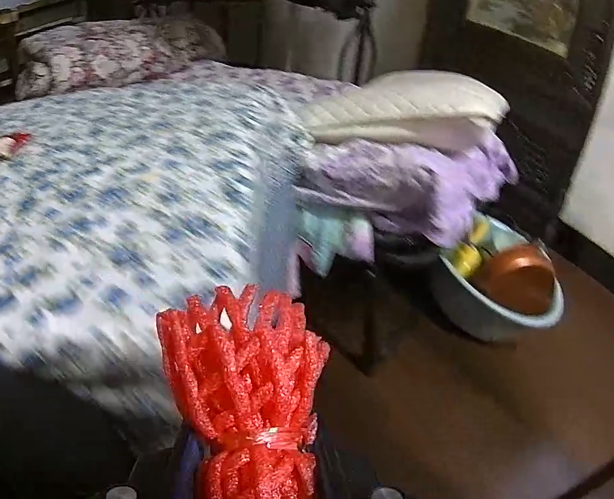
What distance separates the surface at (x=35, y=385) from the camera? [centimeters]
15.9 centimeters
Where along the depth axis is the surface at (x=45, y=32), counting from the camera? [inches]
49.6 inches
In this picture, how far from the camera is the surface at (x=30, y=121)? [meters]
0.431 meters
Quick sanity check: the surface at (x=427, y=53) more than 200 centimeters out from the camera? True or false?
false
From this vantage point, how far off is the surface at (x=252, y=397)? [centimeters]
9.7 centimeters
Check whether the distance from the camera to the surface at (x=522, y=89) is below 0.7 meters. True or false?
false
